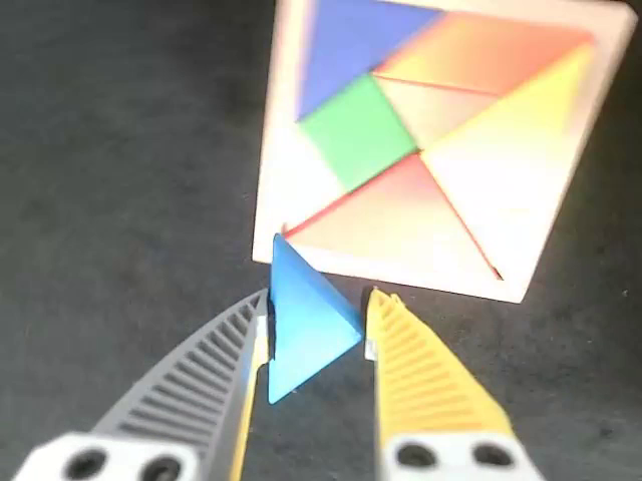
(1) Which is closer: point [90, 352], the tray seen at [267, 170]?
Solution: tray seen at [267, 170]
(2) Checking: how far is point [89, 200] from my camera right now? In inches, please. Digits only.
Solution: 8.6
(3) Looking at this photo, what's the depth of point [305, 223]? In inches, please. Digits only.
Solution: 8.1
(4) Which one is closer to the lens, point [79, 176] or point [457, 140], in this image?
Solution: point [457, 140]
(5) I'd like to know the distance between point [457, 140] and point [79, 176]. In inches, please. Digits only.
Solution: 6.7
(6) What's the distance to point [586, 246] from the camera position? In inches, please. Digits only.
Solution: 7.8
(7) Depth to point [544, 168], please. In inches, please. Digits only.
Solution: 7.2
